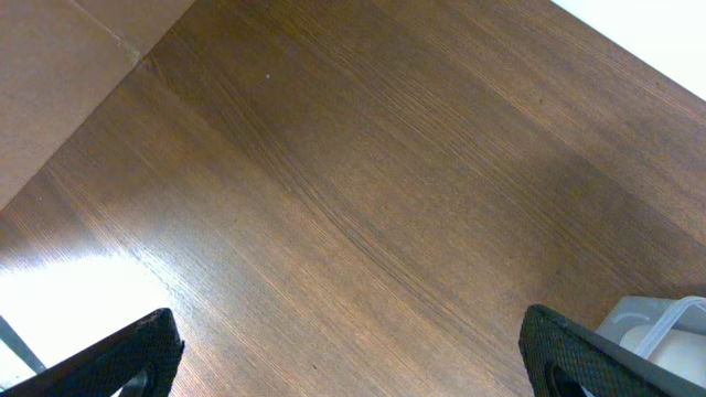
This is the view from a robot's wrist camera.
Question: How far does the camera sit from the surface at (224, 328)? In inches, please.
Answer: 17.8 inches

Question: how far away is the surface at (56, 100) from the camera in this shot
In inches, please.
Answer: 18.2 inches

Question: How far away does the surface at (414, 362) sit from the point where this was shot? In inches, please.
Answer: 16.8 inches

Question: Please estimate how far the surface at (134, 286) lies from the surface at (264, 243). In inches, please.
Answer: 7.3 inches

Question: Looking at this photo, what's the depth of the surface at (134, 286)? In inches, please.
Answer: 18.6 inches

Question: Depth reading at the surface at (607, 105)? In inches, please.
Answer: 17.6 inches

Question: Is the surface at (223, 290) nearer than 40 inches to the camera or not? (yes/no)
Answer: yes

